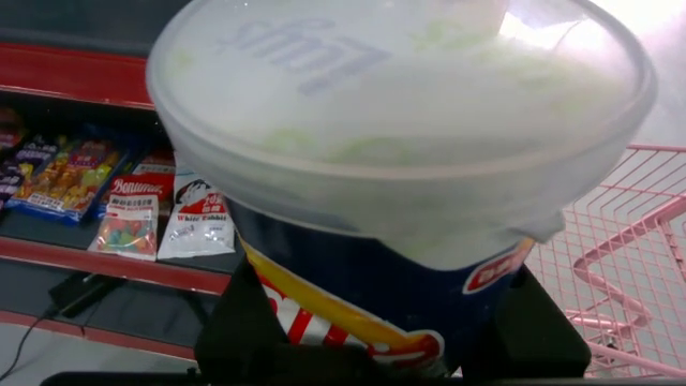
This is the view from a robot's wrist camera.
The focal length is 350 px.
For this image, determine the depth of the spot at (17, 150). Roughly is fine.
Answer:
Around 77 cm.
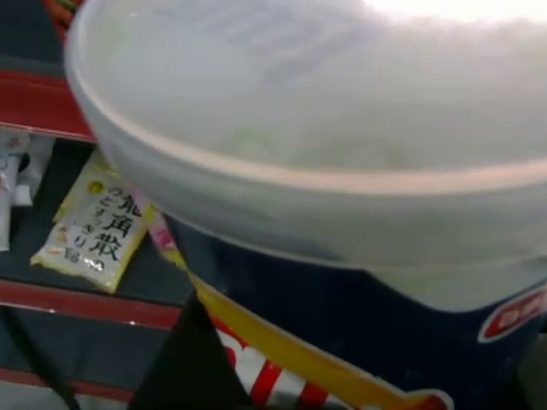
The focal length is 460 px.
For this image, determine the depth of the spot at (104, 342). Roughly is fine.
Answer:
Around 102 cm.
